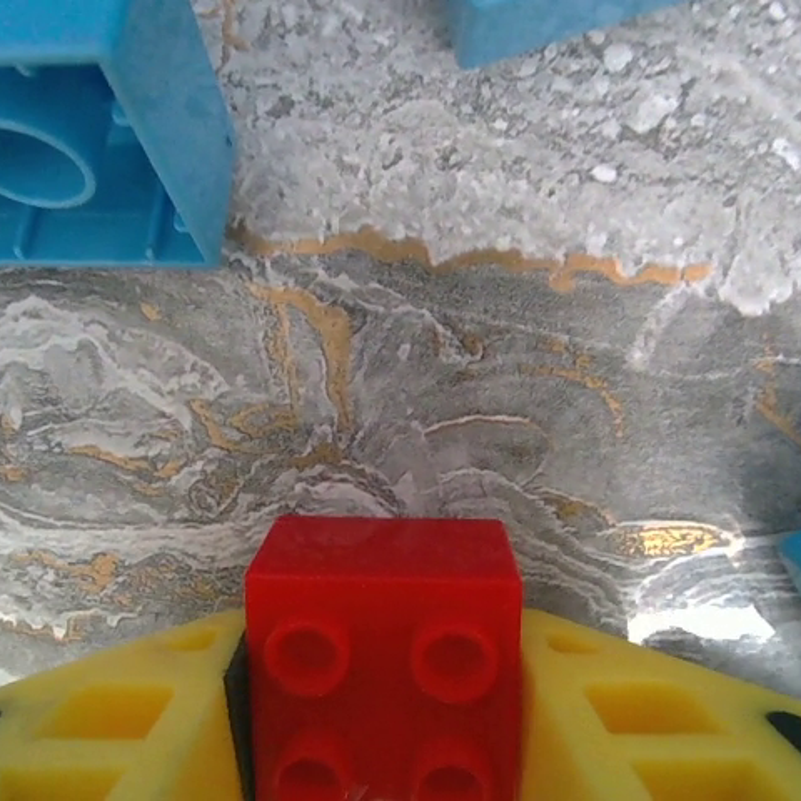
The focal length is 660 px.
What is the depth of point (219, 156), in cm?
7.6
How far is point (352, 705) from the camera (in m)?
0.08
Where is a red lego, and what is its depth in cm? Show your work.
Pixel: (386, 621)
Edges: (251, 658), (519, 658)
Size in the image = 519 - 251 = 268 px
Real size ≈ 3.1 cm
Distance from the camera = focal length × real size / size in the image = 660 × 3.1 / 268 = 7.6 cm
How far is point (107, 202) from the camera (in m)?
0.08
